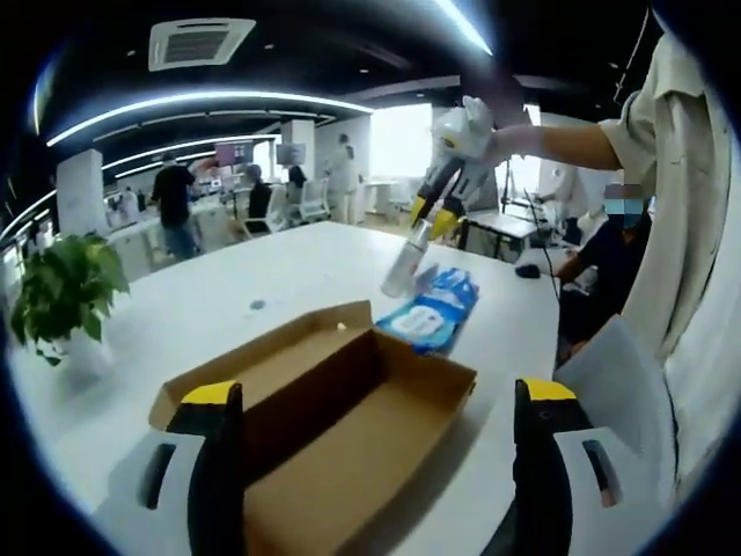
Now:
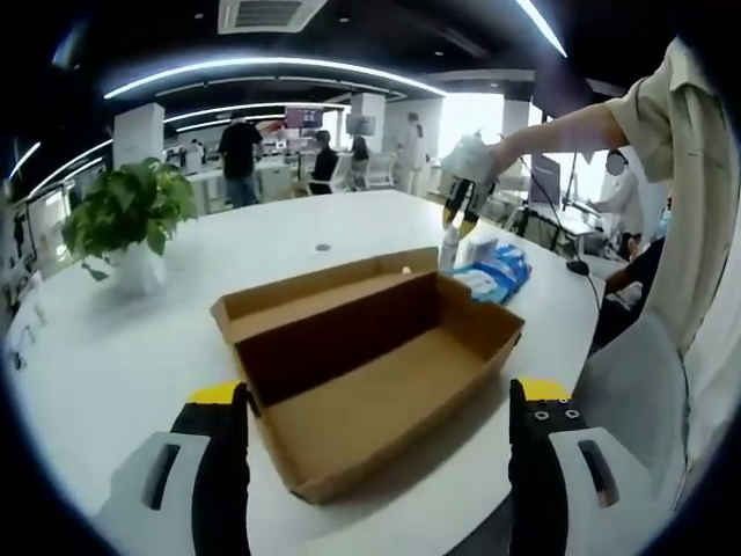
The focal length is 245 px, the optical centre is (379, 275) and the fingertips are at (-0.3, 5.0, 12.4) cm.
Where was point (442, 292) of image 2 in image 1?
[383, 350]
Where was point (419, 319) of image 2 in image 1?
[367, 376]
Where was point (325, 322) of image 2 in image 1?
[264, 410]
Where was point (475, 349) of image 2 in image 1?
[435, 401]
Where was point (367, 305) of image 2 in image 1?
[306, 379]
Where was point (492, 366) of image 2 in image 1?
[456, 417]
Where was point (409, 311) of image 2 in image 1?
[352, 375]
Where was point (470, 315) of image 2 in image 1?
[419, 370]
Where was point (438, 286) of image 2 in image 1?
[377, 344]
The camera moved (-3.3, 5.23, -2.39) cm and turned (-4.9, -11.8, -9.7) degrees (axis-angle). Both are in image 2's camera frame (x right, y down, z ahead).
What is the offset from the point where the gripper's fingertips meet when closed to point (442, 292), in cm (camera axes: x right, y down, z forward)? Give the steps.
Same point in image 1: (383, 350)
Lens distortion: small
Corrected for the turn = (383, 350) rotated by (4.9, 11.8, 9.7) degrees = (422, 333)
Shift in y = 333 - 292 = 41 px
Pixels from centre = 333 - 275 = 58 px
Depth = (focal length * move down - pixels from centre * move ahead) / shift = (245 * 5.23 - 58 * (-2.39)) / 41 = (1281.35 - (-138.62)) / 41 = 1419.97 / 41 = 34.6 cm
Right of the camera ≈ 9.2 cm
Down from the camera ≈ 2.4 cm
From the fingertips = (right, down, depth) - fingertips = (9.2, 2.4, 34.6) - (-0.3, 5.0, 12.4) = (9.5, -2.6, 22.2) cm
Between the fingers? no
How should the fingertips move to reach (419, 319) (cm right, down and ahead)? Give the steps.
Same point in image 1: (367, 376)
Lens distortion: too large to triangulate
Depth by eye ≈ 36.4 cm
Right of the camera ≈ 6.1 cm
Down from the camera ≈ 6.6 cm
From the fingertips = (right, down, depth) - fingertips = (6.1, 6.6, 36.4) - (-0.3, 5.0, 12.4) = (6.4, 1.6, 24.0) cm
Between the fingers? no
